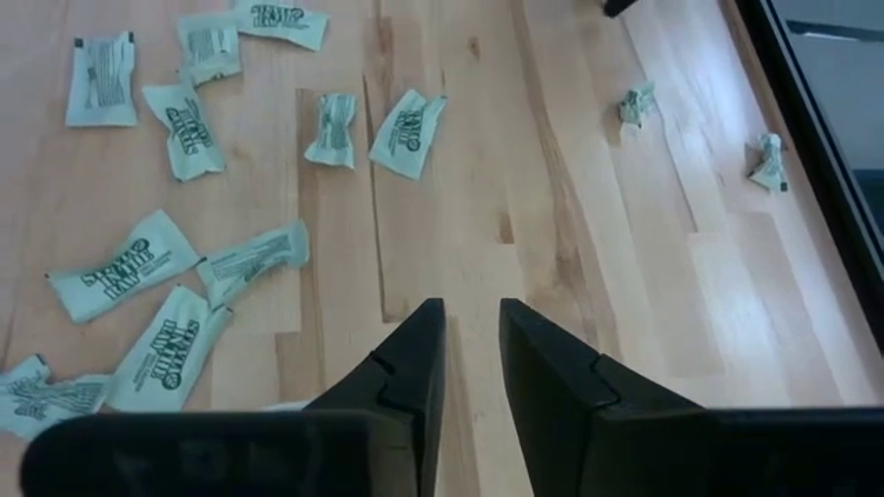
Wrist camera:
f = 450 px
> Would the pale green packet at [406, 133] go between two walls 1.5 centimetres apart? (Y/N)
N
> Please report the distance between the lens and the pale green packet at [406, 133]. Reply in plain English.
It's about 28.7 centimetres away.
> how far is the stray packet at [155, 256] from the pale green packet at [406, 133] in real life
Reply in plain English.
They're about 15.9 centimetres apart.
